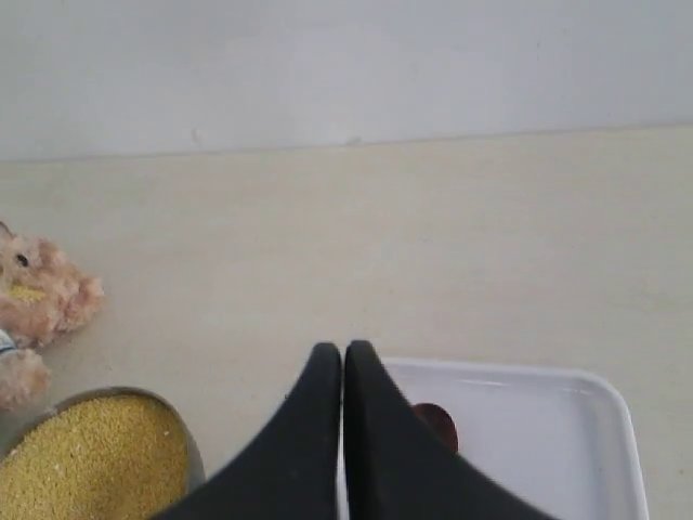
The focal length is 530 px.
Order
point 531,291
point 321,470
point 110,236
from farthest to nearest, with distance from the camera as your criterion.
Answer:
point 110,236
point 531,291
point 321,470

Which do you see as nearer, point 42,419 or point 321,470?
point 321,470

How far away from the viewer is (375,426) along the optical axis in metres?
0.081

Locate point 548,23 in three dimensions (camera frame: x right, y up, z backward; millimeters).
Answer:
(199, 209, -525)

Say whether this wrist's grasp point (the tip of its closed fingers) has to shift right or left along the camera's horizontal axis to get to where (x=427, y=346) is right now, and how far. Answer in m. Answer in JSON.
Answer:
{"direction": "right", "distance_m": 0.067}

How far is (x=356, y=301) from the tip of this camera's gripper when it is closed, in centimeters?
36.0

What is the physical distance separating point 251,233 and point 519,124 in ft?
1.065

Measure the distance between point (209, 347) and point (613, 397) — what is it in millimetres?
321

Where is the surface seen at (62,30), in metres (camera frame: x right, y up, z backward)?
(-0.329, 0.241, -0.628)

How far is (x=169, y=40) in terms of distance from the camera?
24.14 inches

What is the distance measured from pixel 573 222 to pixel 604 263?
5.6 centimetres

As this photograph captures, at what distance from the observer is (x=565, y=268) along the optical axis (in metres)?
0.459

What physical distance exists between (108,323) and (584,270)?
17.36 inches

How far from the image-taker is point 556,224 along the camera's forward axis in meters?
0.500

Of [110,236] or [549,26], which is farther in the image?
[110,236]

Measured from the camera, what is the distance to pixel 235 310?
502 mm

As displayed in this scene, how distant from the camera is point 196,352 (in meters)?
0.473

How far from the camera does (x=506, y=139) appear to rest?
0.615 metres

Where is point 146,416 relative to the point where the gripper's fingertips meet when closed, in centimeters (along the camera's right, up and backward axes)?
(-13.0, -8.6, -23.3)

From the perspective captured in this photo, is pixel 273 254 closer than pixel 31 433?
No

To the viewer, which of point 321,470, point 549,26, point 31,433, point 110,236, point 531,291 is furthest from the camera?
point 110,236

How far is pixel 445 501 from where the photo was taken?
6.2cm

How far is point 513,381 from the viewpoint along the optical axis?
1.279ft

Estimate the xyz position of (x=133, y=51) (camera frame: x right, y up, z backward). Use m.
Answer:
(-0.248, 0.218, -0.632)

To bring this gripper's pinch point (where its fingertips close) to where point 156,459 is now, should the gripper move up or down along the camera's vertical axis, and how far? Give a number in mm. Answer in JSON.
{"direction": "down", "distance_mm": 107}

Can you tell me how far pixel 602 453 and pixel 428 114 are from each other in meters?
0.400

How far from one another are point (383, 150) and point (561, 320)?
312 mm
